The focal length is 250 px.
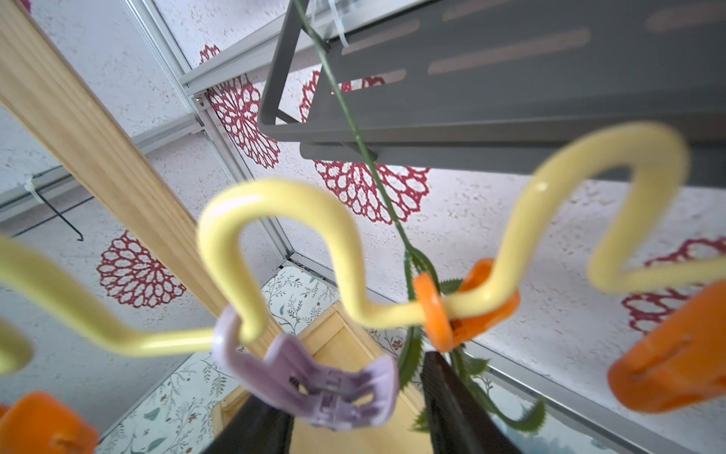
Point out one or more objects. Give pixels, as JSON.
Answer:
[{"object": "orange clothespin", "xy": [434, 312]}, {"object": "clothes hanger", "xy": [275, 196]}, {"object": "lilac clothespin", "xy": [325, 393]}]

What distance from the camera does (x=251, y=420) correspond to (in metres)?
0.063

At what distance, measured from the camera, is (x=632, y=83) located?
0.314 feet

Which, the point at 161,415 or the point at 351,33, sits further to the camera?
the point at 161,415

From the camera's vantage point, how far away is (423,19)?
16.2 cm

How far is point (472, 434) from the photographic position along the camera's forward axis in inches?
2.26

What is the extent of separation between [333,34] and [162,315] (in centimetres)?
63.0

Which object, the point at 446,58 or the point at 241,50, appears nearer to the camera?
the point at 446,58

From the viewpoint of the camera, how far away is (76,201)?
0.421 metres

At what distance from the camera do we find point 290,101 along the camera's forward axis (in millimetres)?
358

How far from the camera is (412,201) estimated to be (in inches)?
12.77

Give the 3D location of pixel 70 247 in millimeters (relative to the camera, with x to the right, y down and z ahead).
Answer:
(-498, 41, 435)

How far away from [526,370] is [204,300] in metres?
0.429

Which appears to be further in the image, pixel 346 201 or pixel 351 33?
pixel 346 201

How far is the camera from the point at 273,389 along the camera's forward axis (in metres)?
0.067

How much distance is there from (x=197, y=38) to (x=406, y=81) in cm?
43.3

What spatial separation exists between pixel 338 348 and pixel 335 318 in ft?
0.152

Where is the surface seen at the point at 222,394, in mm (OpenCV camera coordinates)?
(-241, 281, 445)
